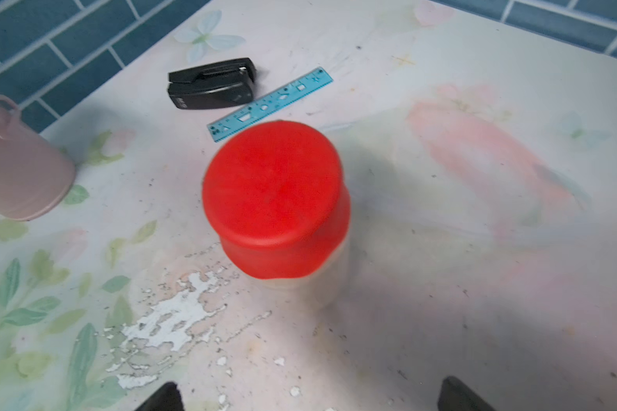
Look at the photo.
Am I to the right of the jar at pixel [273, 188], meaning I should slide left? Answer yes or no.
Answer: yes
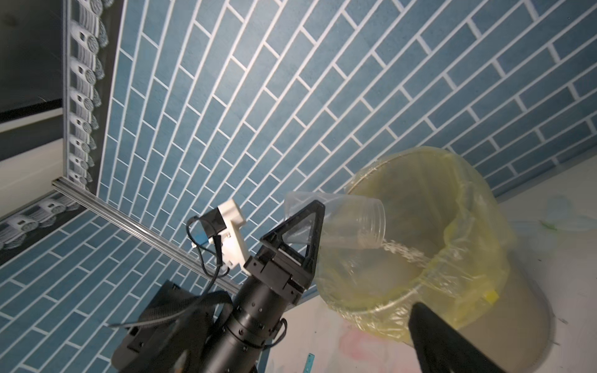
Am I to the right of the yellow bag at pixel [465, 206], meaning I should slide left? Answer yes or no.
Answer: no
